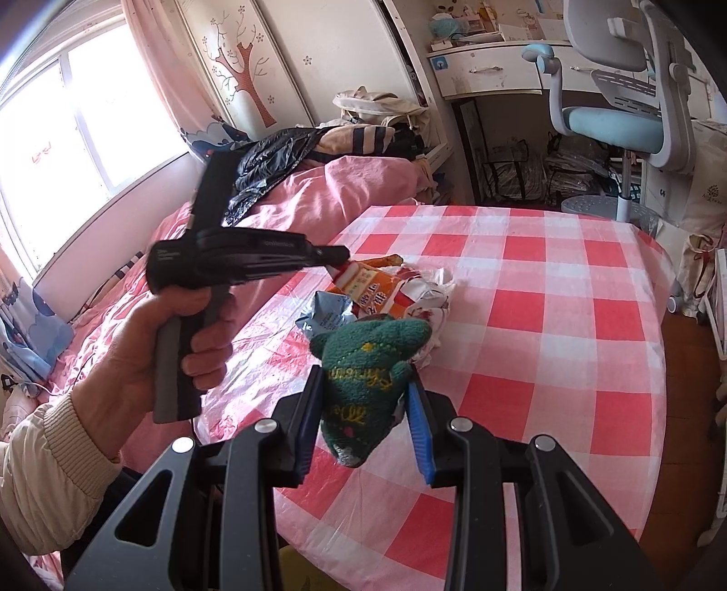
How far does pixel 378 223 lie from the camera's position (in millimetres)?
488

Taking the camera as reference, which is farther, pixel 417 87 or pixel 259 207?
pixel 417 87

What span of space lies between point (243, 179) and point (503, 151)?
1.260m

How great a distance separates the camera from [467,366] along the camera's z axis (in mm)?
229

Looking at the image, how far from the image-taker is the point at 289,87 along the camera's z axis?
1058 millimetres

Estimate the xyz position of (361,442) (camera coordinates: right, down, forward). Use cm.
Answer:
(-0.1, 5.2, 9.8)

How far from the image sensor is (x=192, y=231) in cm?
16.2

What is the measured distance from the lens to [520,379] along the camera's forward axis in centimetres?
19.8

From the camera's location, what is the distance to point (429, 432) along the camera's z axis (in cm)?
7.4

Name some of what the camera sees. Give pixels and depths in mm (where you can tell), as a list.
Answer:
- black jacket (268, 159): 819 mm
- green knitted toy (368, 363): 106 mm
- wrapper (376, 291)
- white desk (491, 68)

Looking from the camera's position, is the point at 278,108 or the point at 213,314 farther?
the point at 278,108

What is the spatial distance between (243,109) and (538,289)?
1794mm

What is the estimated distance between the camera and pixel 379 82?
2.941 feet

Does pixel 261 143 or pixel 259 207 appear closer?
pixel 259 207

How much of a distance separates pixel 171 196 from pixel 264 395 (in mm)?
1543

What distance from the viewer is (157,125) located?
3.535 ft

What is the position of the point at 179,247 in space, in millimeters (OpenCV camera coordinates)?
(-117, -37, 148)

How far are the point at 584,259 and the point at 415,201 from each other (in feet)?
1.296
